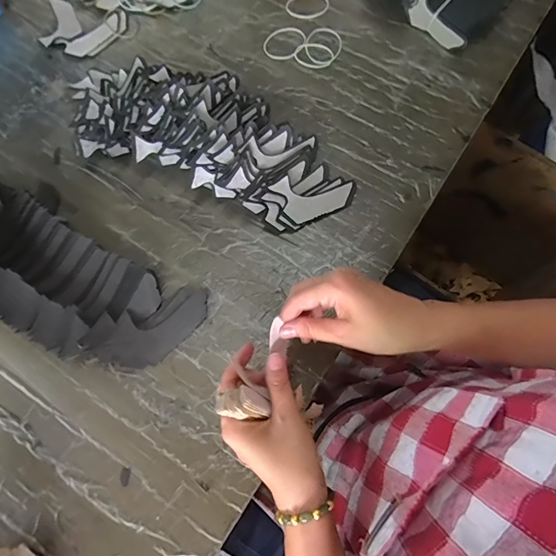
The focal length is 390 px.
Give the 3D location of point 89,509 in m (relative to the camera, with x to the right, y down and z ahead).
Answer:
(-0.179, 0.220, 0.368)

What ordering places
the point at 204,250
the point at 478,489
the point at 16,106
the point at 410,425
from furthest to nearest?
the point at 16,106 → the point at 204,250 → the point at 410,425 → the point at 478,489

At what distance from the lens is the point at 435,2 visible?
524mm

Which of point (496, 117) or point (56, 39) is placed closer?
point (56, 39)

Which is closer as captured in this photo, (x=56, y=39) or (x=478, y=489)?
(x=478, y=489)

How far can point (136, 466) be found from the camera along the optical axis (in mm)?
380

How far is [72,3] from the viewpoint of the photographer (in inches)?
22.41

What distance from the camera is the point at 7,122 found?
1.679 feet

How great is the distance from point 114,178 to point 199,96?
147 mm

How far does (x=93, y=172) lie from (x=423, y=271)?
797 millimetres

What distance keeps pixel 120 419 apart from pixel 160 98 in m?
0.366

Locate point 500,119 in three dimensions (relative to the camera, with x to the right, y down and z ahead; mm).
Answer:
(747, -531, 1301)

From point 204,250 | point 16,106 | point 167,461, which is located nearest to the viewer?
point 167,461

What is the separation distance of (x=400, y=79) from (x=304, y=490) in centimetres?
51.4

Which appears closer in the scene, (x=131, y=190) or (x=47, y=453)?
(x=47, y=453)

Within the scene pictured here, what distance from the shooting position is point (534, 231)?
2.447 ft

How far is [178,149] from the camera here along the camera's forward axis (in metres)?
0.450

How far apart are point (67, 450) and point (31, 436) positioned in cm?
4.0

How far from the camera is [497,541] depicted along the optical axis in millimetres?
195

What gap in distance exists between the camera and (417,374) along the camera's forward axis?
0.442m

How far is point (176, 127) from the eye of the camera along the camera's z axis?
452 millimetres

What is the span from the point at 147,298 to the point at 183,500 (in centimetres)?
20.5

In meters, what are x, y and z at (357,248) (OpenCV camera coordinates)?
(0.092, -0.035, 0.454)
